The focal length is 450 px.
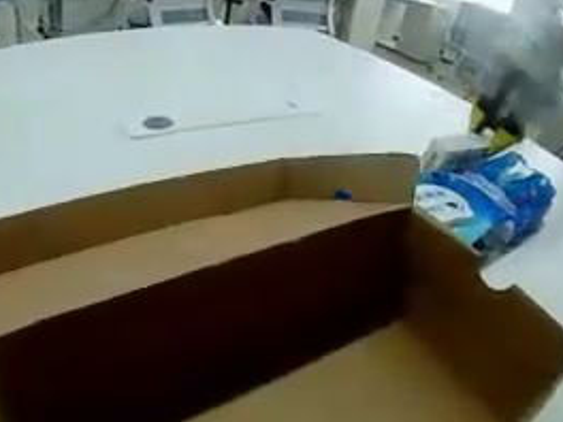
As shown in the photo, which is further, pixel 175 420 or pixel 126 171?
pixel 126 171

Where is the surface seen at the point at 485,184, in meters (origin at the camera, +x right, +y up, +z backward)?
(0.226, 0.034, -0.465)

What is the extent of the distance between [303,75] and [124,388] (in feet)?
2.342

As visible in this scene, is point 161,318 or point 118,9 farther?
point 118,9

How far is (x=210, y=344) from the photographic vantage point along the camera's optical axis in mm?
244

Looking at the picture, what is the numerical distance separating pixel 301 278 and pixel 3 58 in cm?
85.0

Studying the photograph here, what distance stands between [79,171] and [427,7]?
15.573 feet

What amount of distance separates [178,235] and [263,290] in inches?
4.16

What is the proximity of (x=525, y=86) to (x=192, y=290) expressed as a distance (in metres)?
0.466

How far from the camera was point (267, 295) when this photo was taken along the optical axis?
10.04 inches

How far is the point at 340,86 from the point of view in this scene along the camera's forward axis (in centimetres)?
80.7

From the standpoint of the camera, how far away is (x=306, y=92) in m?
0.744

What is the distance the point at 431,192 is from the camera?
17.19 inches

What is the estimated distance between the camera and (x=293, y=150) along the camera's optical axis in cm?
54.7

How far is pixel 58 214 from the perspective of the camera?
30.9 centimetres

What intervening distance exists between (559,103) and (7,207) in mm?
614

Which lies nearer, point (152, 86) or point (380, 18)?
point (152, 86)

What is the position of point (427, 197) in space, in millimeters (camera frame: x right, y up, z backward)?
(142, 15, -423)

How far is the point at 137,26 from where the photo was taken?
8.406 feet

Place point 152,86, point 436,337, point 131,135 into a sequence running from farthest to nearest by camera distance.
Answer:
point 152,86, point 131,135, point 436,337

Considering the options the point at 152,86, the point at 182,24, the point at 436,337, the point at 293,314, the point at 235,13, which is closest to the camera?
the point at 293,314

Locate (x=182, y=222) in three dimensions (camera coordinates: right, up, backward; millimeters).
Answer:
(-82, -9, -367)

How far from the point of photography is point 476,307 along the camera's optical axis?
0.270 m
